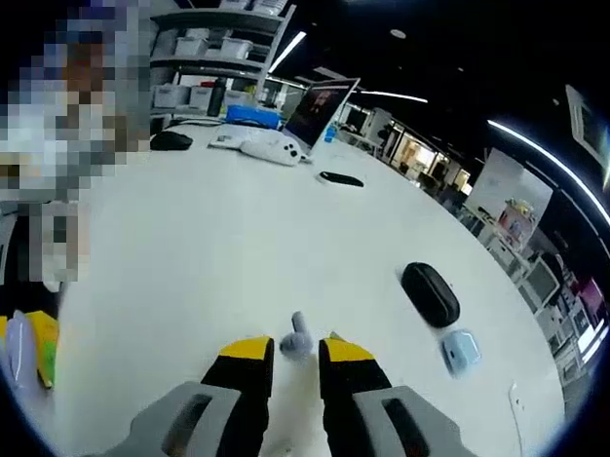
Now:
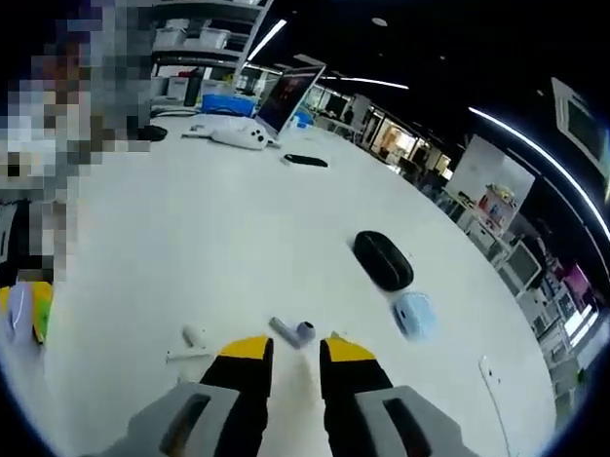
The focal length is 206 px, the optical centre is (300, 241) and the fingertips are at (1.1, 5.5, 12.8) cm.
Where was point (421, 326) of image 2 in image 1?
[468, 366]
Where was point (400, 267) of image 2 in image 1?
[449, 303]
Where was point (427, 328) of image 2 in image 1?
[471, 366]
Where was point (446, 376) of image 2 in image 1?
[482, 409]
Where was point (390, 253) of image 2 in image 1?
[440, 288]
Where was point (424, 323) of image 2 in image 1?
[470, 362]
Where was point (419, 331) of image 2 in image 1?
[465, 370]
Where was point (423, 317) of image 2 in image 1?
[470, 356]
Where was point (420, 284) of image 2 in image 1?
[461, 316]
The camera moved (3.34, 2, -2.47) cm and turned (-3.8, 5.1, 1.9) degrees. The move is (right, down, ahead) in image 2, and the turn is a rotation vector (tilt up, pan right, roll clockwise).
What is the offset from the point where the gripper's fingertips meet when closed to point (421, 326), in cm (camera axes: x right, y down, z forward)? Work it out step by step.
Match in image 1: (468, 366)
Lens distortion: too large to triangulate
Depth: about 16.7 cm
Right of the camera: about 12.1 cm
Down from the camera: about 8.6 cm
Offset = (right, down, depth) - fingertips = (12.1, 8.6, 16.7) - (1.1, 5.5, 12.8) = (11.0, 3.1, 3.9) cm
Would closing now pinch that exact spot? no
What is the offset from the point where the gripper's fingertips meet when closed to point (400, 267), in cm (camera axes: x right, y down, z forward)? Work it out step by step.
Match in image 1: (449, 303)
Lens distortion: too large to triangulate
Depth: about 21.7 cm
Right of the camera: about 11.6 cm
Down from the camera: about 3.0 cm
Offset = (right, down, depth) - fingertips = (11.6, 3.0, 21.7) - (1.1, 5.5, 12.8) = (10.5, -2.5, 8.9) cm
Would closing now pinch that exact spot? no
